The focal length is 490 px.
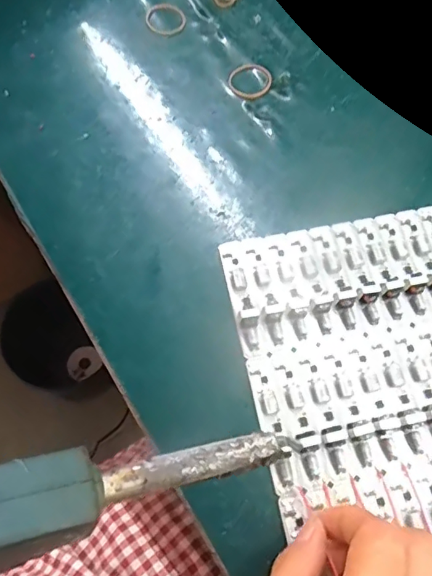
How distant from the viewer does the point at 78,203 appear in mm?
323

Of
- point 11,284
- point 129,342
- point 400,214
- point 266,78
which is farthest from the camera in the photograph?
point 11,284

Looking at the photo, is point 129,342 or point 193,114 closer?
point 129,342

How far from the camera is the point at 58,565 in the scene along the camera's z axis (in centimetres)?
32.0

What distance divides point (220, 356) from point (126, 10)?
28.4cm

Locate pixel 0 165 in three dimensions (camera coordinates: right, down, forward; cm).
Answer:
(-14.7, -8.4, 33.3)

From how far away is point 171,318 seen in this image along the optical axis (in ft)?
0.967

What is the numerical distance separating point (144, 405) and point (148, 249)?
3.79 inches

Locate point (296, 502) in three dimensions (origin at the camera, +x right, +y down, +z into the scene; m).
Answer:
(0.043, 0.114, 0.262)

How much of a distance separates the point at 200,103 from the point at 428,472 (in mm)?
279

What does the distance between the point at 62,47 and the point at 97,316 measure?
0.217 metres

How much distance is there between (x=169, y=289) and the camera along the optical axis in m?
0.302

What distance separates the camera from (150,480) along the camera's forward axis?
7.40 inches

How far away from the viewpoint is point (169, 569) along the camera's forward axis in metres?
0.313

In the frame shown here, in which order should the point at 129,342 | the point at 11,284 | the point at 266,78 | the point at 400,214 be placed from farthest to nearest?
the point at 11,284 > the point at 266,78 > the point at 400,214 > the point at 129,342

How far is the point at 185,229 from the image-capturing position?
1.032 feet

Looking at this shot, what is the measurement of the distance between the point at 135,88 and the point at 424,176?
8.44 inches

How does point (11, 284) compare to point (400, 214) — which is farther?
point (11, 284)

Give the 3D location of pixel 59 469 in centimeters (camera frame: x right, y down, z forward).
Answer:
(-5.3, 6.2, 16.9)

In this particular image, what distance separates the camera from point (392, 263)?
309 millimetres

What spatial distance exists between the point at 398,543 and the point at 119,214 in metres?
0.237

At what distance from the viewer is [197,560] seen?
1.026ft
